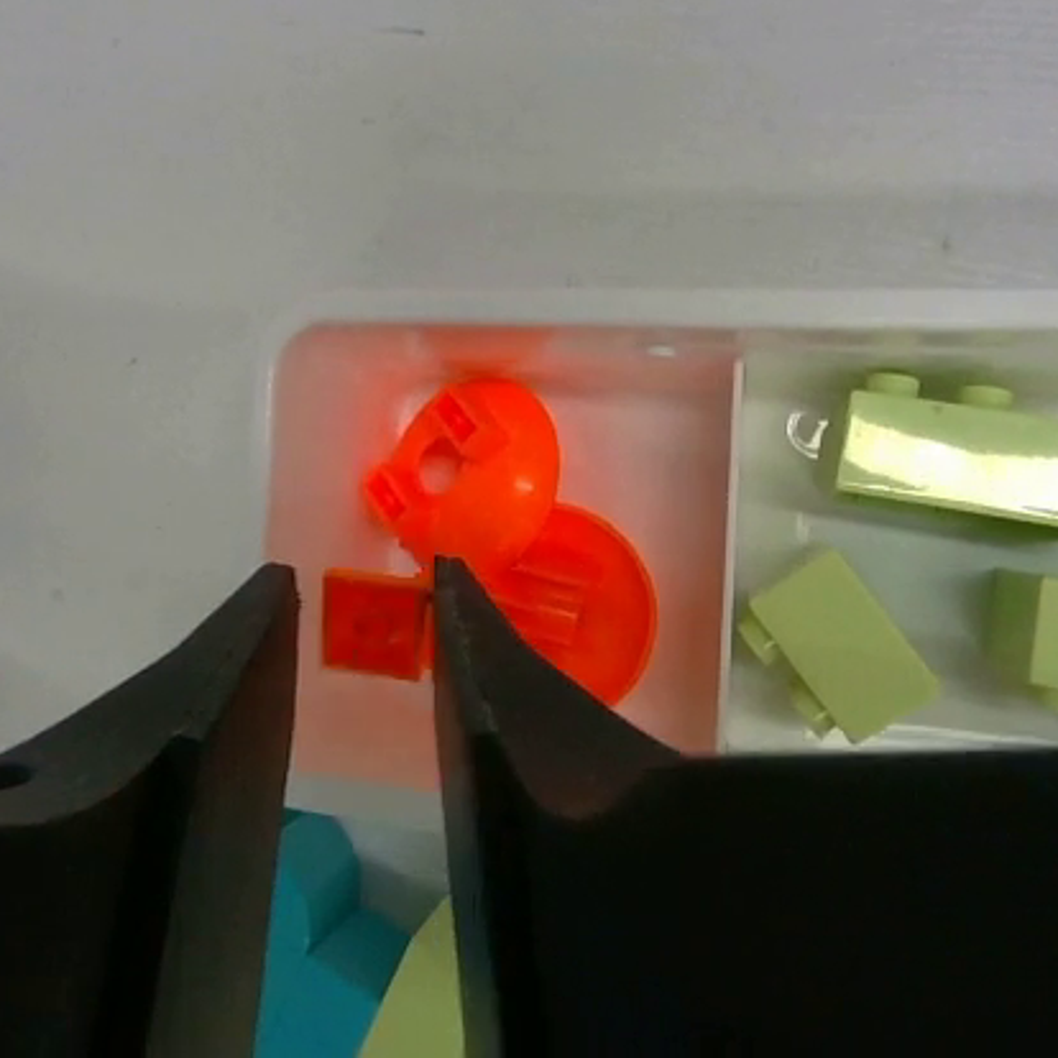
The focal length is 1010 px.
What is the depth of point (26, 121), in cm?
29.5
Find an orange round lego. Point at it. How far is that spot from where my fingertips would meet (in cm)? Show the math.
Where the fingertips would meet: pixel (363, 583), depth ≈ 14.9 cm
Orange round lego: pixel (463, 489), depth ≈ 21.7 cm
Forward = object depth − fingertip depth = 21.7 − 14.9 = 6.8 cm
Right of the fingertips ≈ 1.9 cm
Down from the fingertips ≈ -1.1 cm
Total distance = √(forward² + right² + down²) = √(6.8² + 1.9² + (-1.1)²) = 7.1 cm
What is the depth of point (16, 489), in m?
0.287
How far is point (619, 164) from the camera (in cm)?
24.0
